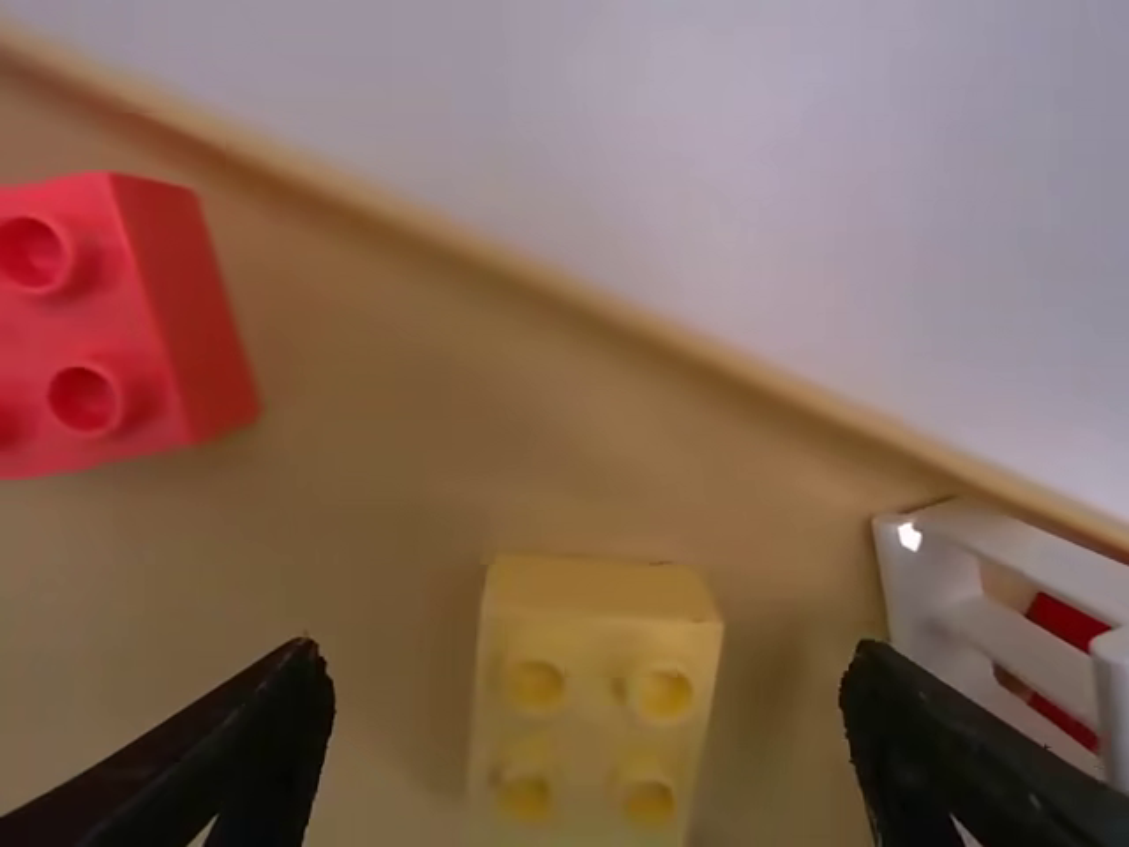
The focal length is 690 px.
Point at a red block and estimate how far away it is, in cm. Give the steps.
Position in the image: (124, 362)
Edge pixels: (78, 174), (132, 455)
Apparent size = √((132 − 78)² + (455 − 174)²) = 286 px
Physical size ≈ 3.2 cm
Depth = focal length × physical size / apparent size = 690 × 3.2 / 286 = 7.7 cm
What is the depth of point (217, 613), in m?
0.11
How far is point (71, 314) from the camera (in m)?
0.08
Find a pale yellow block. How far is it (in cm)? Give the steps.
Position in the image: (597, 652)
Edge pixels: (476, 697), (708, 714)
Apparent size = √((708 − 476)² + (714 − 697)²) = 233 px
Physical size ≈ 3.2 cm
Depth = focal length × physical size / apparent size = 690 × 3.2 / 233 = 9.5 cm
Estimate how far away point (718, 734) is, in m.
0.12
